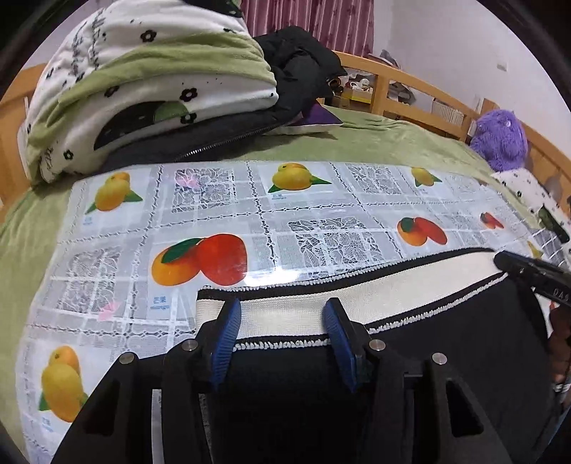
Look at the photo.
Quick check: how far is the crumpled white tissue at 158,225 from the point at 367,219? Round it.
can't see any crumpled white tissue

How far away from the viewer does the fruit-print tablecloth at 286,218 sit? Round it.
9 in

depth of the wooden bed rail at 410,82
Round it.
24 in

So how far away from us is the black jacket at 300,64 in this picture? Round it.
14 in

